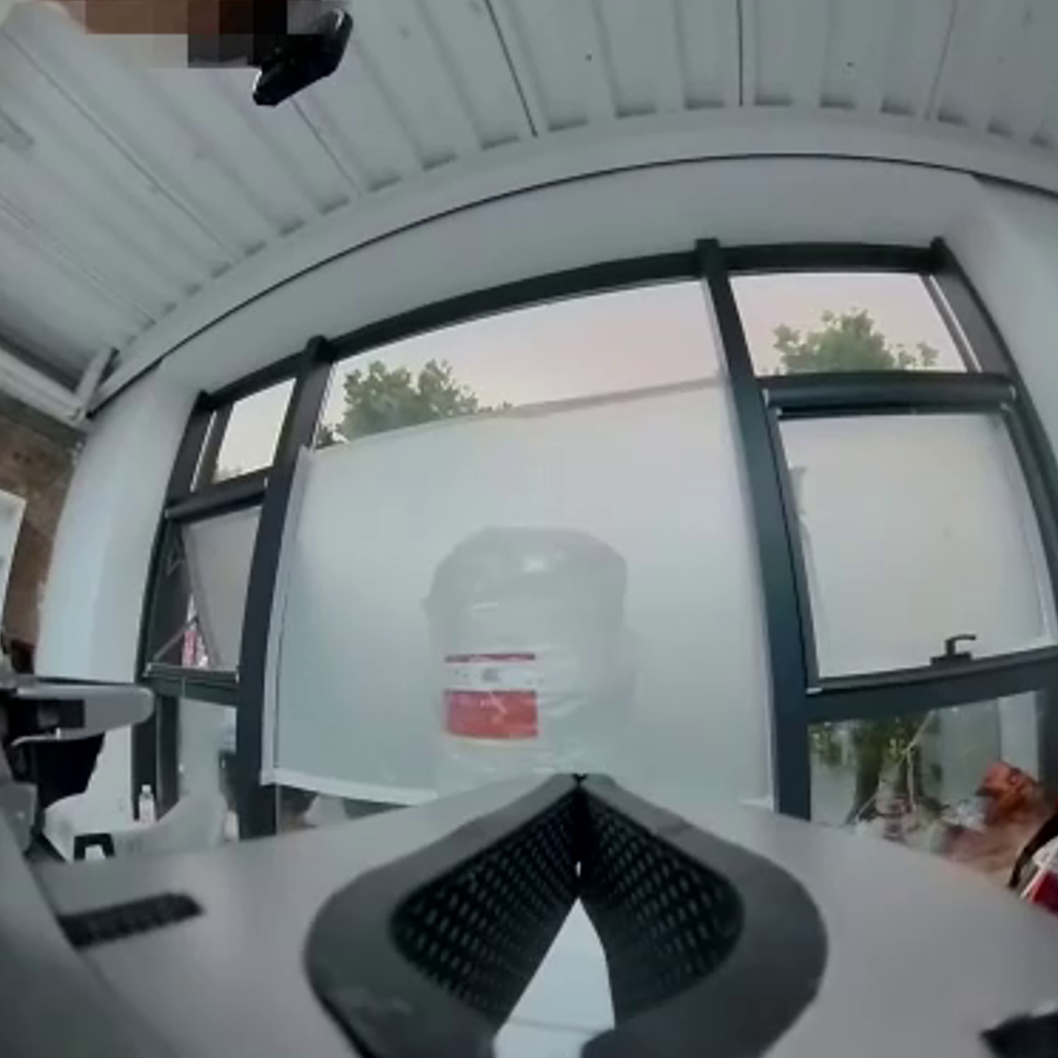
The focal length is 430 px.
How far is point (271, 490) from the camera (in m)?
1.460
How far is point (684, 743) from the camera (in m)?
1.030
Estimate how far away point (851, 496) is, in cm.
105.8
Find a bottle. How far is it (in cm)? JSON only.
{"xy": [524, 644], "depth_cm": 50.0}
